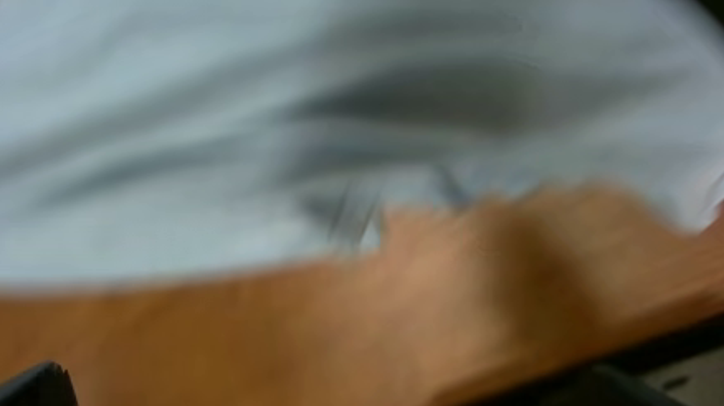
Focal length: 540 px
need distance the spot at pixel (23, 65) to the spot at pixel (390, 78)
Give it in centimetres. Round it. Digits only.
20
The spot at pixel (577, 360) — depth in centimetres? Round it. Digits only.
35
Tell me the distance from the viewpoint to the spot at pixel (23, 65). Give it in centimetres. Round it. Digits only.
28
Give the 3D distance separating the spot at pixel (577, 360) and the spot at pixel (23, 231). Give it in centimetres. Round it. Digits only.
37
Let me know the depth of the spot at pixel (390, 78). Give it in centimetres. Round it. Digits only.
28
